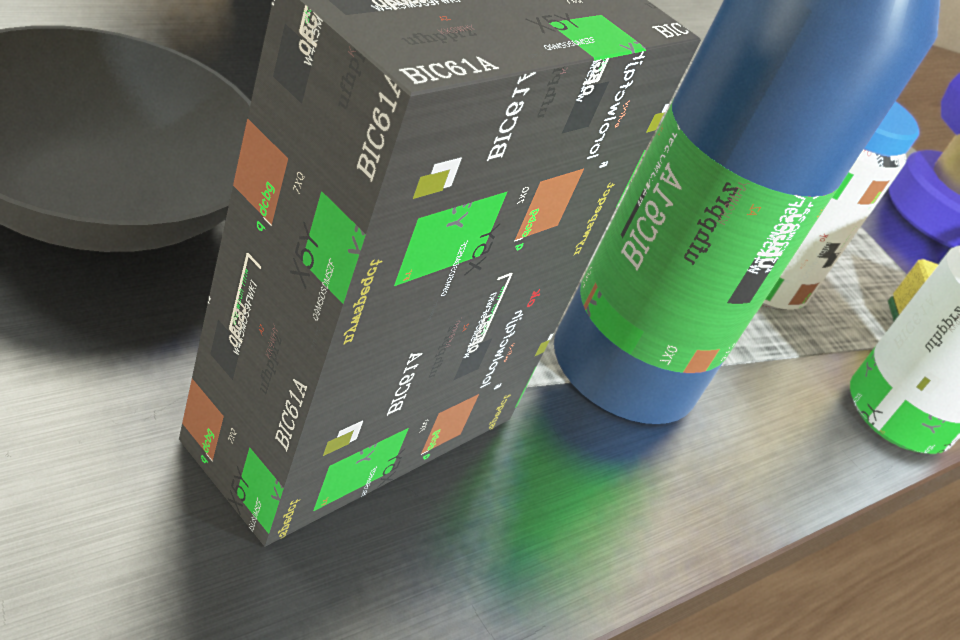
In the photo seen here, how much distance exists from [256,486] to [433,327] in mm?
98

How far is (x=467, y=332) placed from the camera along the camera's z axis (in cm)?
43.5

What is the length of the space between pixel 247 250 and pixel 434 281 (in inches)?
2.68

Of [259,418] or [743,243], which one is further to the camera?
[743,243]

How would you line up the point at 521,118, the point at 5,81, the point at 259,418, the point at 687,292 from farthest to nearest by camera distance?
1. the point at 5,81
2. the point at 687,292
3. the point at 259,418
4. the point at 521,118

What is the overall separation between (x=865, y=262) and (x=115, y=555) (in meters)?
0.577

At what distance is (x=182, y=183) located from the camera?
58.7 centimetres

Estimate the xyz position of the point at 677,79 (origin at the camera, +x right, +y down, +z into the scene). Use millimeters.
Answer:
(77, -93, 413)

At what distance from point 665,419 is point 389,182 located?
0.969 ft

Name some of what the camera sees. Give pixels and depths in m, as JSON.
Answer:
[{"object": "bowl", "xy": [113, 139], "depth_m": 0.596}]

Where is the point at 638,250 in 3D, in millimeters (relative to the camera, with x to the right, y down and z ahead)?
(77, -34, 518)

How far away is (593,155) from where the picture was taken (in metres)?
0.407

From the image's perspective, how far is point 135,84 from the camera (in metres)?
0.605

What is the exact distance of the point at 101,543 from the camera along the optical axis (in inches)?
16.37

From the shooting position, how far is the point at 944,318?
1.907ft

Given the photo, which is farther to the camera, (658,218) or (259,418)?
(658,218)

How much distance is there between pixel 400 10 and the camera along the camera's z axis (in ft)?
1.111

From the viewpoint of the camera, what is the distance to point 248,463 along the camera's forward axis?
0.427 m
